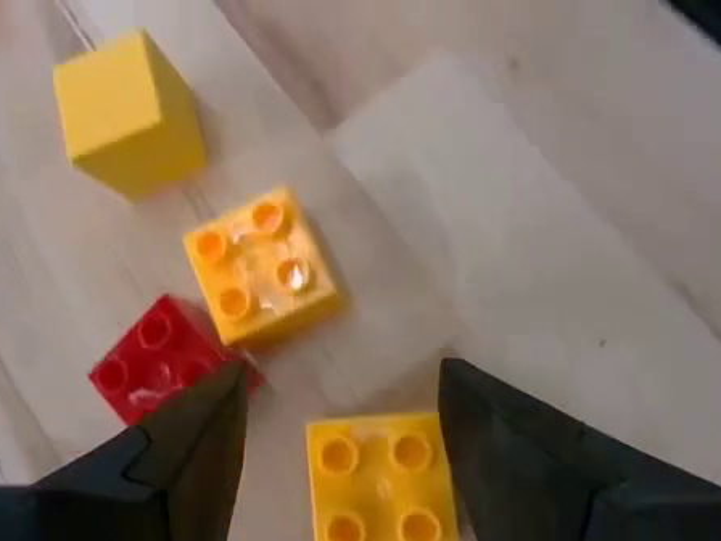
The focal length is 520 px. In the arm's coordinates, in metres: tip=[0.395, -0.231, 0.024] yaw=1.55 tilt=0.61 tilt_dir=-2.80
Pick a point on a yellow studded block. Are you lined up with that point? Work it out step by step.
Yellow studded block: at (380, 488)
Where the gripper would land if lowered vertically: (368, 390)
Error right in the image ≈ 0.004 m
Error up in the image ≈ -0.022 m
Image right, in the arm's axes = (cos(yaw), sin(yaw)) = (cos(1.55), sin(1.55)) = (0.021, 1.000)
Image up, in the arm's axes = (-sin(yaw), cos(yaw)) = (-1.000, 0.021)
Move = error right × image right + error up × image up = 0.004 × (0.021, 1.000) + (-0.022) × (-1.000, 0.021) = (0.022, 0.004) m
Goal = tip + move = (0.395, -0.231) + (0.022, 0.004) = (0.417, -0.227) m
Length of the move = √(0.022² + 0.004²) = 0.022 m
Lined up (within 0.02 m)? 0.022 ≥ 0.02, so no
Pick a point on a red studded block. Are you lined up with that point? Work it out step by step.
Red studded block: at (156, 363)
Where the gripper would land if lowered vertically: (368, 390)
Error right in the image ≈ -0.050 m
Error up in the image ≈ 0.007 m
Image right, in the arm's axes = (cos(yaw), sin(yaw)) = (cos(1.55), sin(1.55)) = (0.021, 1.000)
Image up, in the arm's axes = (-sin(yaw), cos(yaw)) = (-1.000, 0.021)
Move = error right × image right + error up × image up = -0.050 × (0.021, 1.000) + 0.007 × (-1.000, 0.021) = (-0.008, -0.050) m
Goal = tip + move = (0.395, -0.231) + (-0.008, -0.050) = (0.387, -0.281) m
Length of the move = √((-0.008)² + (-0.050)²) = 0.051 m
Lined up (within 0.02 m)? 0.051 ≥ 0.02, so no
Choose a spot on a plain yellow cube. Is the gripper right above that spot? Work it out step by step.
Plain yellow cube: at (127, 110)
Where the gripper would land if lowered vertically: (368, 390)
Error right in the image ≈ -0.058 m
Error up in the image ≈ 0.073 m
Image right, in the arm's axes = (cos(yaw), sin(yaw)) = (cos(1.55), sin(1.55)) = (0.021, 1.000)
Image up, in the arm's axes = (-sin(yaw), cos(yaw)) = (-1.000, 0.021)
Move = error right × image right + error up × image up = -0.058 × (0.021, 1.000) + 0.073 × (-1.000, 0.021) = (-0.074, -0.056) m
Goal = tip + move = (0.395, -0.231) + (-0.074, -0.056) = (0.321, -0.287) m
Length of the move = √((-0.074)² + (-0.056)²) = 0.093 m
Lined up (within 0.02 m)? 0.093 ≥ 0.02, so no
